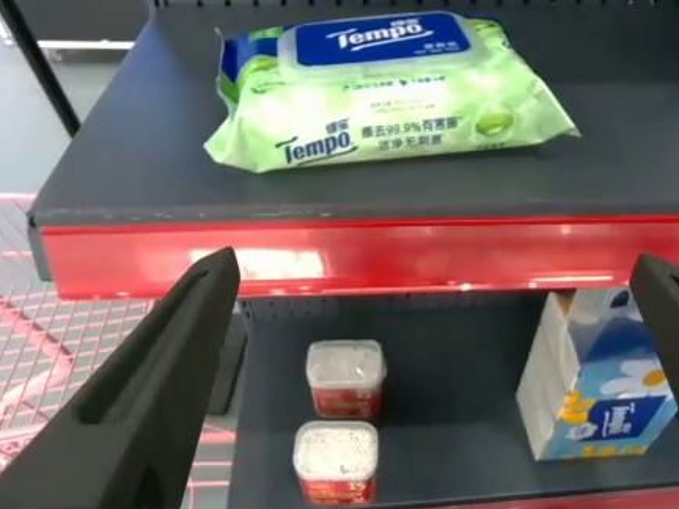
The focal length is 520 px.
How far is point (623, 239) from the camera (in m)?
0.28
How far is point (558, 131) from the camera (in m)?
0.29
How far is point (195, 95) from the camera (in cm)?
35.6
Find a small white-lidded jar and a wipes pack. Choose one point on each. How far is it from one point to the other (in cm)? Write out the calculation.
Small white-lidded jar: at (335, 450), depth ≈ 54.0 cm
Wipes pack: at (403, 85), depth ≈ 27.3 cm
Gap in the image plane ≈ 28.3 cm
Depth gap = 54.0 - 27.3 = 26.7 cm
Straight-line distance = √(gap in the image plane² + depth gap²) = √(28.3² + 26.7²) = 38.9 cm
